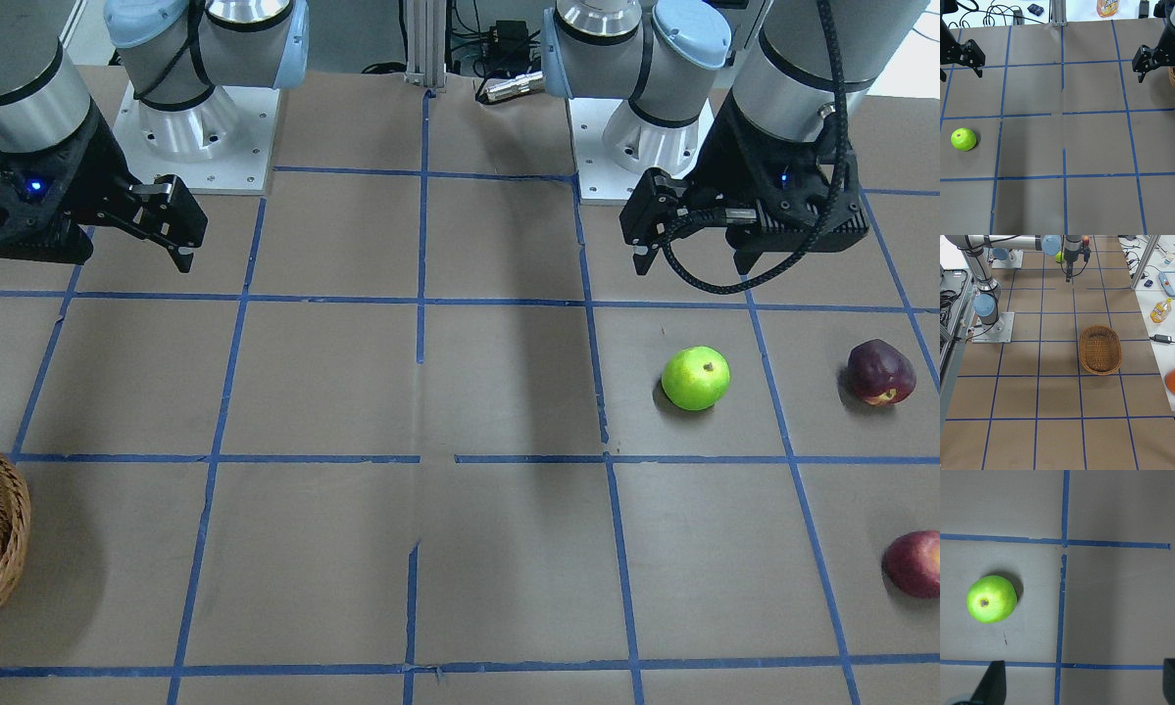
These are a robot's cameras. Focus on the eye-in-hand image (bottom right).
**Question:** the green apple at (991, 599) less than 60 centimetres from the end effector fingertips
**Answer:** yes

